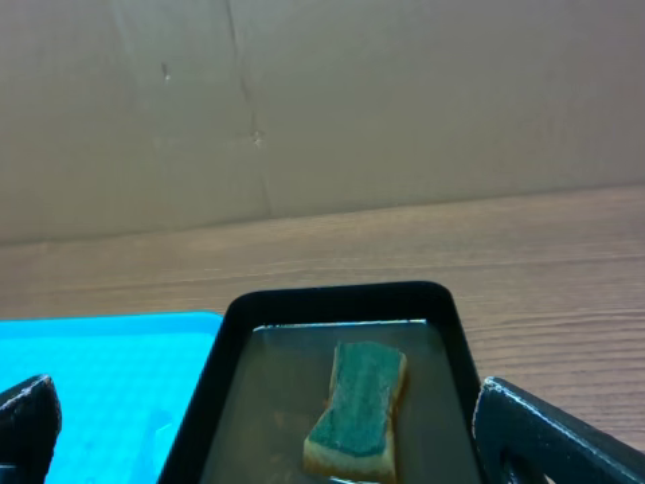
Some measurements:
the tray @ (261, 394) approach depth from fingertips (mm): 184
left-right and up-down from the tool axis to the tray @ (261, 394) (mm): 4 to the left / 176 down
